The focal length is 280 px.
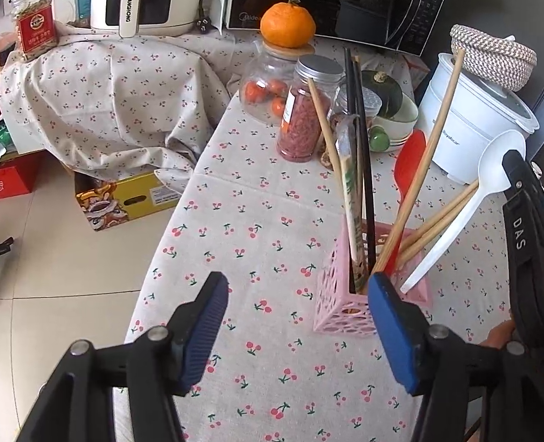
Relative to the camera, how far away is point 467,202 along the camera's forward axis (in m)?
0.186

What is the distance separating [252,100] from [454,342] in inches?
17.44

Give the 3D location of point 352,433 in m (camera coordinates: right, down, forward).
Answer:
(0.069, 0.201, 0.199)

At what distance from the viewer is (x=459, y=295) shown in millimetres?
303

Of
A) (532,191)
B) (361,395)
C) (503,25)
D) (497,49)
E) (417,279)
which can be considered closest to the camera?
(532,191)

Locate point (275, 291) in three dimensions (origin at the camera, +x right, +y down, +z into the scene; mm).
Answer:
(3, 72, 284)

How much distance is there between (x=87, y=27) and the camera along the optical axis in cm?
38.0

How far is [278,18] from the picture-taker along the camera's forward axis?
321mm

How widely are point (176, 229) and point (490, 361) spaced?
305 mm

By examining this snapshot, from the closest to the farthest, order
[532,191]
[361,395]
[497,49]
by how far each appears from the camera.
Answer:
1. [532,191]
2. [361,395]
3. [497,49]

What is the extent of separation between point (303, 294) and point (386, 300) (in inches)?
7.62

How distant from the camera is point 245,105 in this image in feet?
1.467

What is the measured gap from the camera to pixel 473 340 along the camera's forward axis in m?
0.263

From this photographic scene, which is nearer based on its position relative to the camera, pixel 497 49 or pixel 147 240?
pixel 497 49

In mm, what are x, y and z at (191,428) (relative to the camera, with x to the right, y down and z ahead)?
(-74, 180, 189)

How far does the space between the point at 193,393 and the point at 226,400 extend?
0.030 m

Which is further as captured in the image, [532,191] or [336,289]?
[336,289]

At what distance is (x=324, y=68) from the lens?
11.39 inches

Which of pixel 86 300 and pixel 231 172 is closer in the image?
pixel 231 172

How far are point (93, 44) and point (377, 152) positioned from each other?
57.0cm

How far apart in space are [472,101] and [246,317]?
438 mm

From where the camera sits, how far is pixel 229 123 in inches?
16.83

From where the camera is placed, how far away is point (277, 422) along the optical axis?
0.667ft
